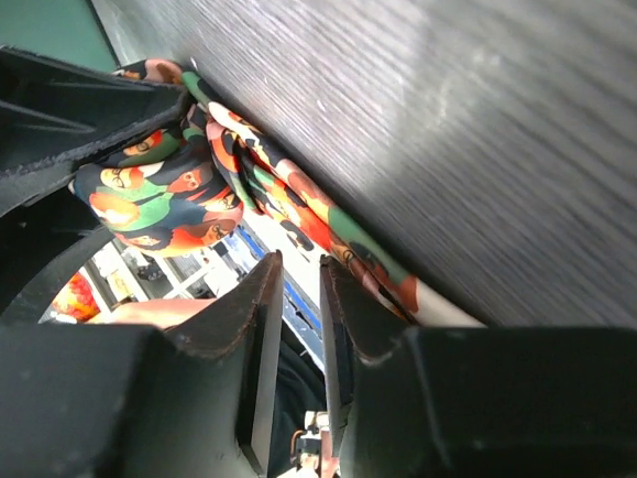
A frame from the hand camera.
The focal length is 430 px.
What about the fabric near (171, 194), within 0.1 meters of the jaw tips?
1) Yes 2) No
-> 1
